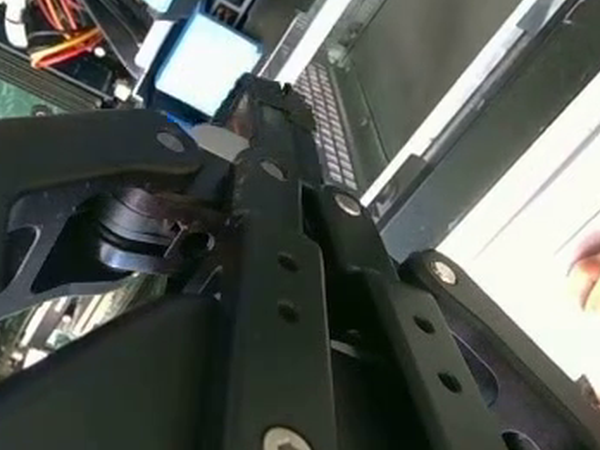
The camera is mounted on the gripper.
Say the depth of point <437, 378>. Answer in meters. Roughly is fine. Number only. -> 0.09
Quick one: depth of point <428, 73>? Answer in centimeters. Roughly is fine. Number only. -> 26
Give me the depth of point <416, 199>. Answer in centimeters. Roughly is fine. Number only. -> 20
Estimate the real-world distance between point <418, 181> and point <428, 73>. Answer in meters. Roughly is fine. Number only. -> 0.08
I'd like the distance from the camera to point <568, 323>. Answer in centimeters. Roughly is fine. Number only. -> 49
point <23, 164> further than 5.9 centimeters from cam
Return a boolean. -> True
